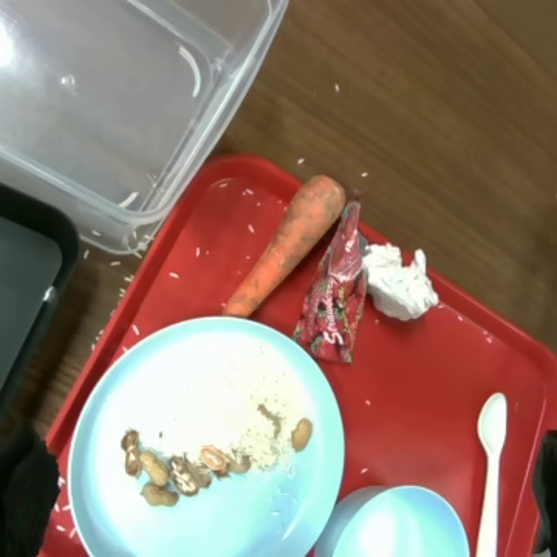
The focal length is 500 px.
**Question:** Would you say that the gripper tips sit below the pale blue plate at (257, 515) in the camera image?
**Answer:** No.

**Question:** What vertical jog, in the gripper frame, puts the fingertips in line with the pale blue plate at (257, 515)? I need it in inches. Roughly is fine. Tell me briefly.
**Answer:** Approximately 9 inches down.

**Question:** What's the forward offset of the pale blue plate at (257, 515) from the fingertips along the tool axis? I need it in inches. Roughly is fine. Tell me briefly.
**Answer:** Around 7 inches to go.

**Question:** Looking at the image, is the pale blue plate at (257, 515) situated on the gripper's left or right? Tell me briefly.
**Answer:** Easy: left.

